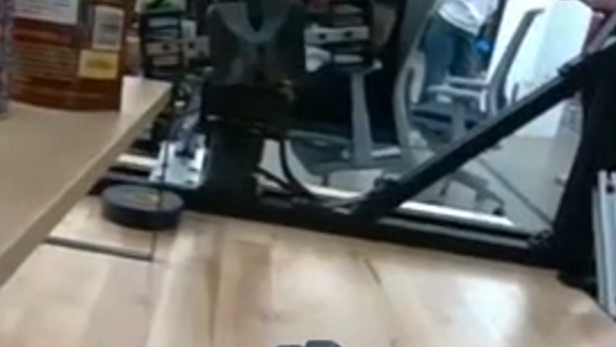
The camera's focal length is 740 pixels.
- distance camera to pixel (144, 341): 47.3 cm
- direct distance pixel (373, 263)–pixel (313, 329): 17.2 cm
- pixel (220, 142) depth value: 75.9 cm
